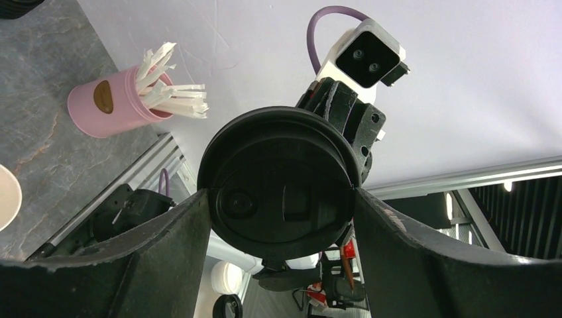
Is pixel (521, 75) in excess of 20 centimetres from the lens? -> yes
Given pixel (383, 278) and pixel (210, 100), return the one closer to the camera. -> pixel (383, 278)
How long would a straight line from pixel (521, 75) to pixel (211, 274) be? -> 87.3 centimetres
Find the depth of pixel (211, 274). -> 80.5 centimetres
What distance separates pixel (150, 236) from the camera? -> 8.7 centimetres
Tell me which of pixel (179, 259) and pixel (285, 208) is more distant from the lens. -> pixel (285, 208)
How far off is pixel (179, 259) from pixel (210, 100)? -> 64.0 centimetres
